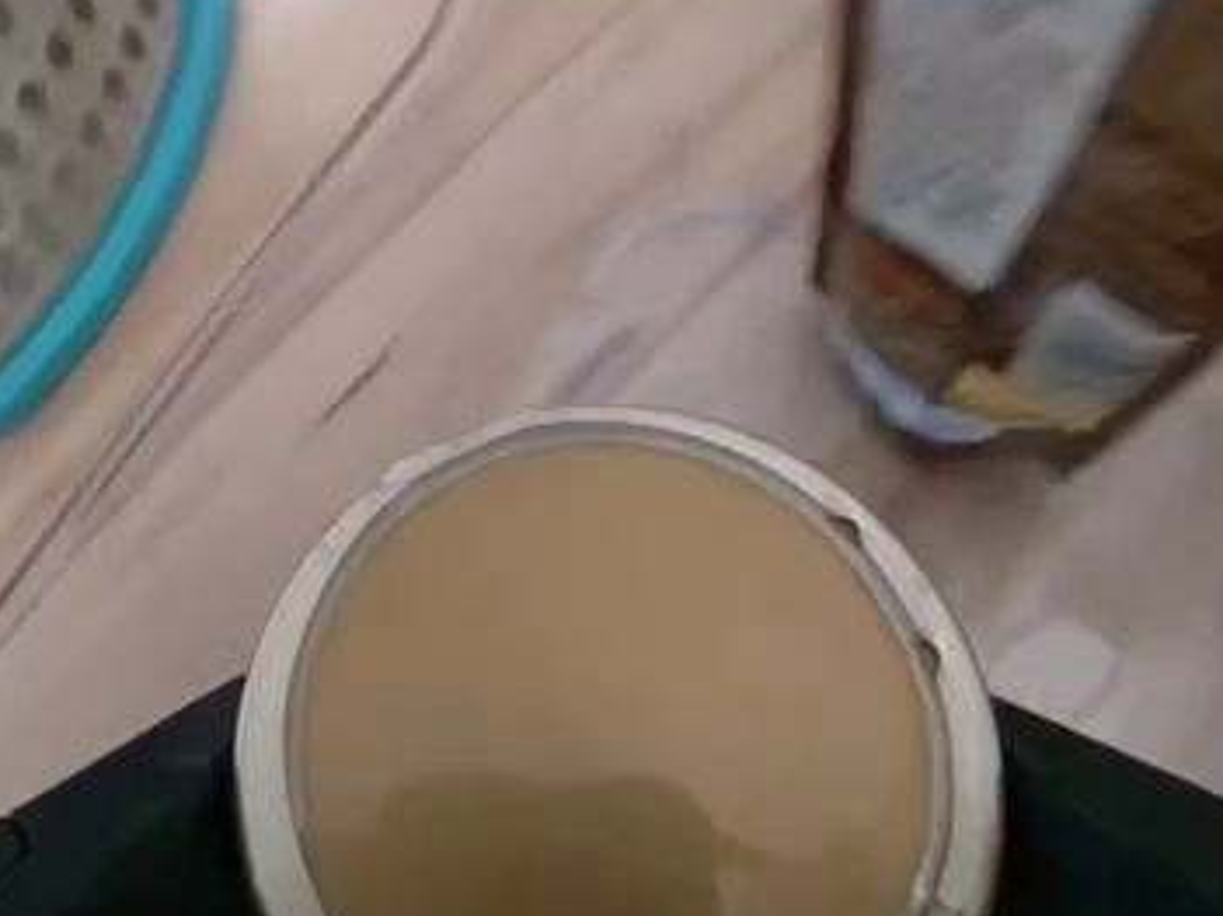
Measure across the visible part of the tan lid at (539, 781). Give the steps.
Physical span ~ 5.8 cm
Endpoints: (238, 781), (998, 781)
Span in pixels = 998 - 238 = 760 px
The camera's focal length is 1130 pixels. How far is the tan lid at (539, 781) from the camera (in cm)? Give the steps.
Distance from the camera = focal length * physical span / span in pixels = 1130 * 5.8 / 760 = 8.6 cm
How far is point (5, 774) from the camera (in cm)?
23.7
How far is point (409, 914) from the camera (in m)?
0.081
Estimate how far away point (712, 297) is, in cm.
24.6
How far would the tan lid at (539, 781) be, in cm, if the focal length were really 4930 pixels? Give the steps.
Distance from the camera = focal length * physical span / span in pixels = 4930 * 5.8 / 760 = 37.6 cm
